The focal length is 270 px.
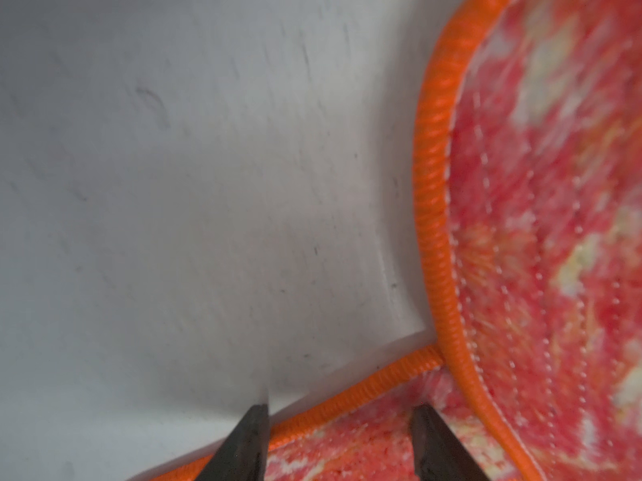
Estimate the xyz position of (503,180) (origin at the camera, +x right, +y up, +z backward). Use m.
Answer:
(0.042, 0.013, -0.063)

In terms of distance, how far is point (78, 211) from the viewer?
0.072 m

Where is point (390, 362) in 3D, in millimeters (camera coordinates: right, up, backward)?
(22, -37, -86)

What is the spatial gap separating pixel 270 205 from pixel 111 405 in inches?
3.65

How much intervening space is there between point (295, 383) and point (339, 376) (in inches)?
0.62

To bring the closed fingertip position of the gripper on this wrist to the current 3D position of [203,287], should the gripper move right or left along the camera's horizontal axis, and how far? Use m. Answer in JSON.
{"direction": "left", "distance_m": 0.036}

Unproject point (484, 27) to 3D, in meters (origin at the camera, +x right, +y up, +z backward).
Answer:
(0.030, 0.037, -0.052)

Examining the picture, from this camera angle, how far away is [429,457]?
71 mm

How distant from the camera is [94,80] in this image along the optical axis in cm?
6.3

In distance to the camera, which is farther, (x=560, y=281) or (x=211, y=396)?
(x=211, y=396)

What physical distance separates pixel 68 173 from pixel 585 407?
0.158 metres

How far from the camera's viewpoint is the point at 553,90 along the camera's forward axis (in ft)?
0.183

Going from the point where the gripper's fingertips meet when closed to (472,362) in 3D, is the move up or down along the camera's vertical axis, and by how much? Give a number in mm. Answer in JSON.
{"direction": "up", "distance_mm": 22}

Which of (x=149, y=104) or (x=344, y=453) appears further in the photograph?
(x=344, y=453)

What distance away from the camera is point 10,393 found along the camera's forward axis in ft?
0.303

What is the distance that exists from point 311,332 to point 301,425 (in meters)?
0.033

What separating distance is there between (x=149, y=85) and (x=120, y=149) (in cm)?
1.6

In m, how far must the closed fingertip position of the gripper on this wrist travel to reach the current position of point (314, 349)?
0.022

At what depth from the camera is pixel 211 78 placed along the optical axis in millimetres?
62

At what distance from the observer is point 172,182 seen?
0.069 m

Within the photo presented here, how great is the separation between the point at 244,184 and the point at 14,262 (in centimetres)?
7.0

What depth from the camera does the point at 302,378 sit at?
9.1 cm

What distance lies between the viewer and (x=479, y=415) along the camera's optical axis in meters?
0.083

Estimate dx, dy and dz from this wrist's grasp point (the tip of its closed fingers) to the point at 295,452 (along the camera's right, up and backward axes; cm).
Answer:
(-1.0, -1.5, 0.1)

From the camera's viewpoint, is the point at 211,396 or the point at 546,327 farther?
the point at 211,396
